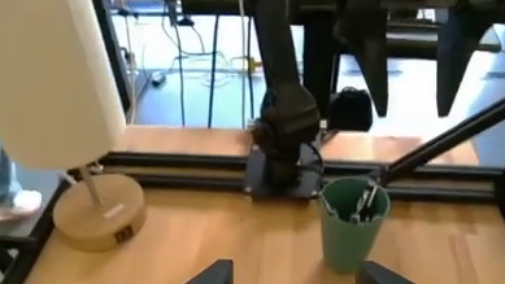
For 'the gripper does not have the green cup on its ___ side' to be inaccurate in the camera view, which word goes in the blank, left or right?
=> Right.
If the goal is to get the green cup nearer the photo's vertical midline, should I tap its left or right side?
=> Right.
